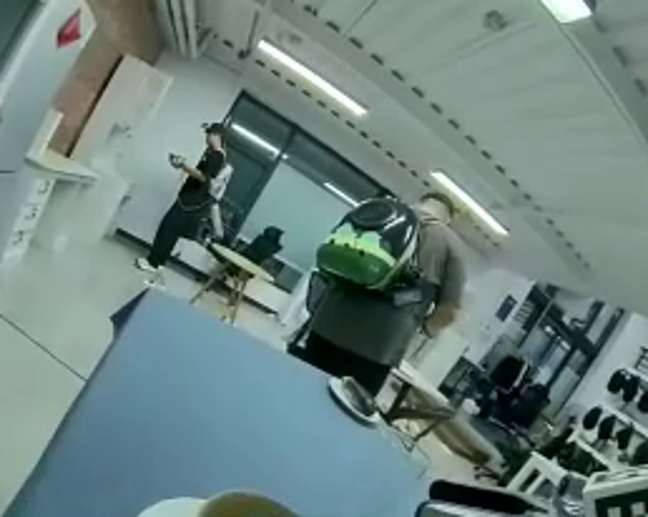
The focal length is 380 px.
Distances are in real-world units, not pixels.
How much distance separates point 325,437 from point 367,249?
2.660ft

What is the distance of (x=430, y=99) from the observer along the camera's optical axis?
346.0 centimetres

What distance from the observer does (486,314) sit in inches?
197.33

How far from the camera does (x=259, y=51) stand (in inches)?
167.03

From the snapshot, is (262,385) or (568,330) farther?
(568,330)

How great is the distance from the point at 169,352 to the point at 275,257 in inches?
170.51

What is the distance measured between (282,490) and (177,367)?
23.1cm

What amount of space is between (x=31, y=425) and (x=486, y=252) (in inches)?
203.82

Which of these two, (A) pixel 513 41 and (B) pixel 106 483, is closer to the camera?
(B) pixel 106 483

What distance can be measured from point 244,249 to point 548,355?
444.7 cm

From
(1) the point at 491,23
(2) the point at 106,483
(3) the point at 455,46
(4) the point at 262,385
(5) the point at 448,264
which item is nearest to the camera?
(2) the point at 106,483

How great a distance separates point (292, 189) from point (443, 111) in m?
2.038

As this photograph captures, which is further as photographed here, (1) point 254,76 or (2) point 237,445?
(1) point 254,76

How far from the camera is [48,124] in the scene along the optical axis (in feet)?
7.165

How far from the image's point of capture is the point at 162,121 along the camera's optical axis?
4.372m

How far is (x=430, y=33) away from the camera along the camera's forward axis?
8.648 feet

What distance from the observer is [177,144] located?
4.457 metres

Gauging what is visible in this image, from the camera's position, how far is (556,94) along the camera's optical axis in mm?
2394

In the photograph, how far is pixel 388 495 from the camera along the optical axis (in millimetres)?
489

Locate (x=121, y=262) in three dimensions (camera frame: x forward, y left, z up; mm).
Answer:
(3409, 1966, 13)

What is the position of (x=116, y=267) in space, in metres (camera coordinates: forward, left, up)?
(3.165, 1.881, -0.032)

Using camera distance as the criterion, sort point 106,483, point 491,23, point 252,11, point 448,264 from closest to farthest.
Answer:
point 106,483 < point 448,264 < point 491,23 < point 252,11

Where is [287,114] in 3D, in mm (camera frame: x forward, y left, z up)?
(4734, 428, 1827)
